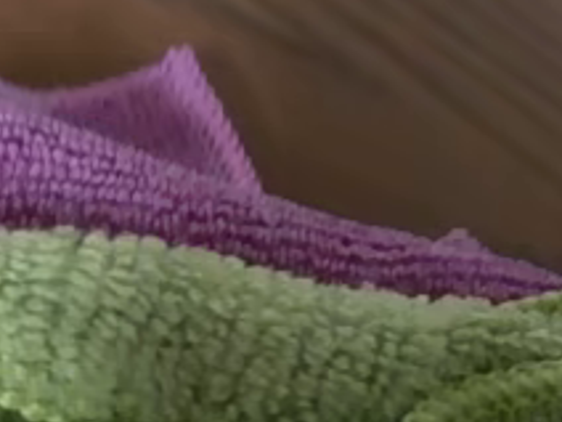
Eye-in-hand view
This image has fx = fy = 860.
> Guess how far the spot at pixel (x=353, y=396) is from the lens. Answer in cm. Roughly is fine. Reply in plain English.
The camera is 9 cm from the spot at pixel (x=353, y=396).
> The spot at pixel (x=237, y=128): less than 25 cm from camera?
Yes.
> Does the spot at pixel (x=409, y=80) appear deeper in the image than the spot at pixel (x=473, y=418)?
Yes.
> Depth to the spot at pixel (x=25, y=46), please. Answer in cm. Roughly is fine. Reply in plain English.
Approximately 16 cm.
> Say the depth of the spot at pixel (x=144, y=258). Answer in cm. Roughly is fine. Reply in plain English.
Depth: 9 cm.
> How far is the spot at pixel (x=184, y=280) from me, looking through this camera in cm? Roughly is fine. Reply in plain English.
9 cm or so.
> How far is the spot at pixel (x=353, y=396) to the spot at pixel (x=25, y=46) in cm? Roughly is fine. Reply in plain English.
About 10 cm.
